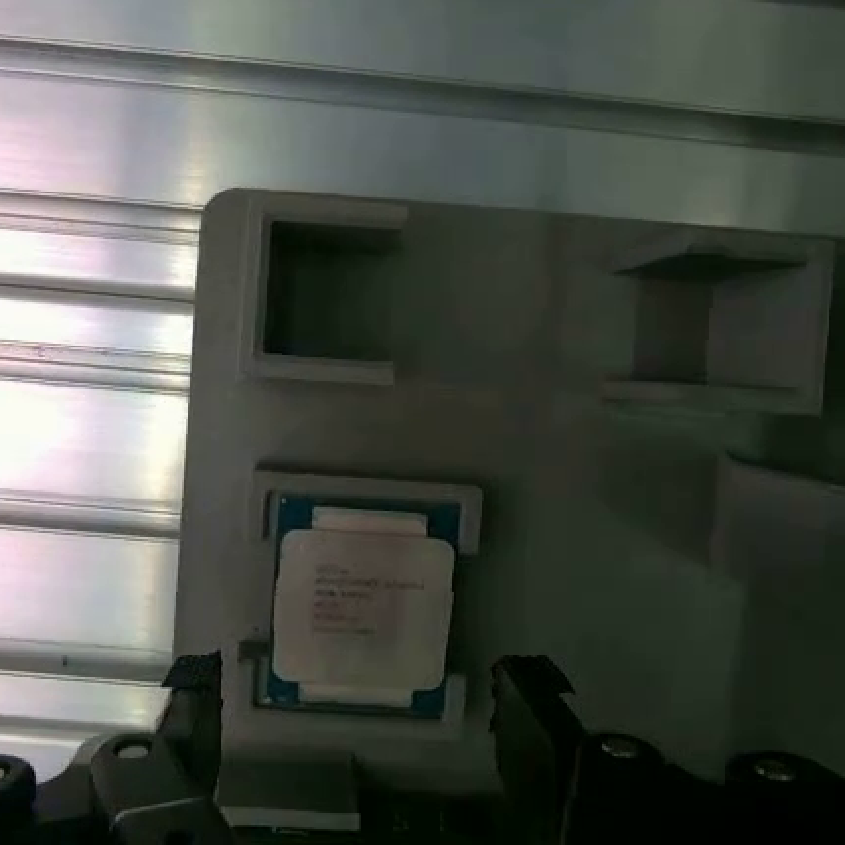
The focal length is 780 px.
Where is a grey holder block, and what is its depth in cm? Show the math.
Location: (733, 312)
Opposite edges: (636, 315), (827, 325)
Span in the image = sqrt((827 - 636)^2 + (325 - 315)^2) = 191 px
Physical span ≈ 4.6 cm
Distance = focal length * physical span / span in the image = 780 * 4.6 / 191 = 18.8 cm
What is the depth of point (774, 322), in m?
0.177
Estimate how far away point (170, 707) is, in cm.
12.3
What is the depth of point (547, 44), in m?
0.207
